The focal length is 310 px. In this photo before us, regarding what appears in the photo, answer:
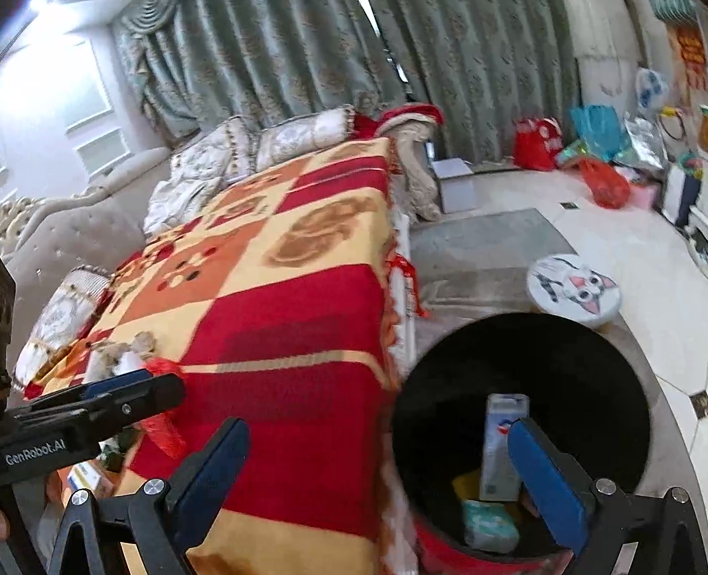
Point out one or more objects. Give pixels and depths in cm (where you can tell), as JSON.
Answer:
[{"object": "black bin", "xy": [597, 373], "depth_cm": 19.2}, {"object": "teal tissue pack", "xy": [489, 526]}, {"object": "white tablet box", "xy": [502, 448]}, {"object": "round cat-face stool", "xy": [574, 288], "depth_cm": 62.3}]

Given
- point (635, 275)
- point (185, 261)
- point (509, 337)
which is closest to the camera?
point (509, 337)

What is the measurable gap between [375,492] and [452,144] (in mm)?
2195

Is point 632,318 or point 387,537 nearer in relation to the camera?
point 387,537

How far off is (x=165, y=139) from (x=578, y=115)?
2.976 m

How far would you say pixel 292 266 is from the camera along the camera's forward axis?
0.406 meters

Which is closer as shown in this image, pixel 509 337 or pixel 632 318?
pixel 509 337

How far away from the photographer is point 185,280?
0.524 metres

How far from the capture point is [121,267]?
122.4cm

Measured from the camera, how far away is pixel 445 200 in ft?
4.621

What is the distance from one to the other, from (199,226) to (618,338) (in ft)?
4.143

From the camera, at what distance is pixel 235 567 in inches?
5.06

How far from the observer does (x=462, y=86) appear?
162.3 centimetres

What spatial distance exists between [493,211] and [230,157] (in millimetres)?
1618

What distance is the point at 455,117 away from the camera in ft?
5.853

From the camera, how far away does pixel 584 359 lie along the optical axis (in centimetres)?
20.5

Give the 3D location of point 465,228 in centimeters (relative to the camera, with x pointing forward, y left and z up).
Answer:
(128.9, -48.2, 27.2)

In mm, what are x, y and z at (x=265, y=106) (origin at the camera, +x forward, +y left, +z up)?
(1722, 586, 1199)
